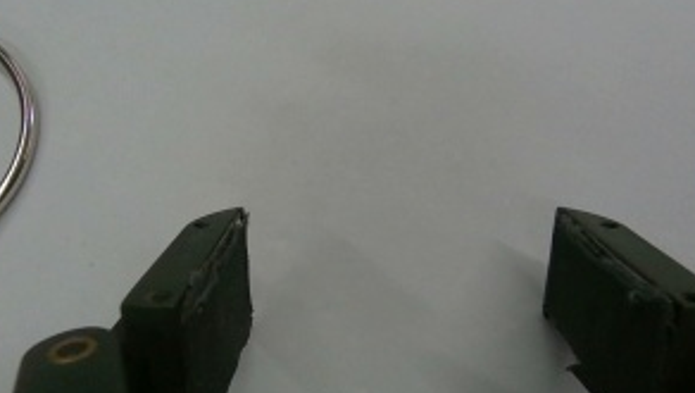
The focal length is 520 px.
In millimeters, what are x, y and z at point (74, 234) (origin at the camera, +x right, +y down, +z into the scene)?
(-65, 9, 124)

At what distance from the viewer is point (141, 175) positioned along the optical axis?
13.0cm

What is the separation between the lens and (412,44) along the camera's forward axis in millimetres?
144

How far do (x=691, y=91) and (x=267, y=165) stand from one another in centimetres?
10.9

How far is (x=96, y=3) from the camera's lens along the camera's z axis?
0.159 m

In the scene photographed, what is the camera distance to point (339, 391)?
0.104 meters

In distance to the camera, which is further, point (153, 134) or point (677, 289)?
point (153, 134)

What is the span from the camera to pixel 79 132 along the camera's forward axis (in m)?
0.138

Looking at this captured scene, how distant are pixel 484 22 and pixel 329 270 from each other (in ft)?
0.273

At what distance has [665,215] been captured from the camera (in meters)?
0.117

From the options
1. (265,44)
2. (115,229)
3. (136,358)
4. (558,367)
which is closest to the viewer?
(136,358)

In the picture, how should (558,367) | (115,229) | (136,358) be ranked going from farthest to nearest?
1. (115,229)
2. (558,367)
3. (136,358)

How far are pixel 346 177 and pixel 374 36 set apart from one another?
0.148 ft

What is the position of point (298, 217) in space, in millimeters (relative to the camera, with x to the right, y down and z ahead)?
(-11, 5, 122)

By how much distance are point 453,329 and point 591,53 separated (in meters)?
0.085

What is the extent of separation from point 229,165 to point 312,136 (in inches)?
0.87

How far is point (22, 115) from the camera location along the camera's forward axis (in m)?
0.138

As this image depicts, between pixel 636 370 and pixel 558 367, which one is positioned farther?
pixel 558 367

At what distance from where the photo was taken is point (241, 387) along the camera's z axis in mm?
106

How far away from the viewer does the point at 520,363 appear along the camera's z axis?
4.11 inches

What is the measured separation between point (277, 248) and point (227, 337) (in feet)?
0.134

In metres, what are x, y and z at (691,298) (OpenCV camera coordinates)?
(0.043, 0.013, 0.063)
